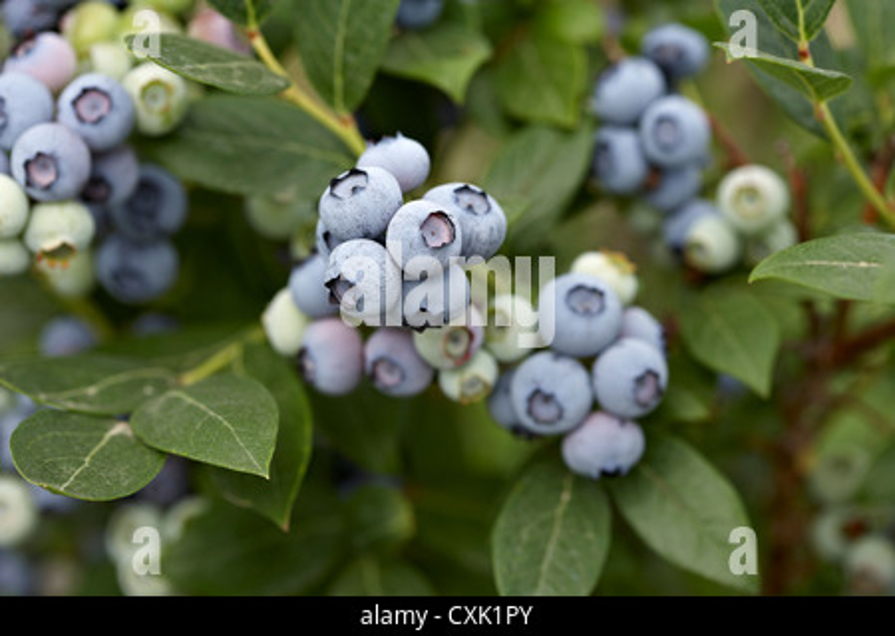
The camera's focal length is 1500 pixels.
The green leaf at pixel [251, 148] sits 319 mm from the camera.
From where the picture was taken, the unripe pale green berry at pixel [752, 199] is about 336 mm away.
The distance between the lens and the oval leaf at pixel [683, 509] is 300 mm.
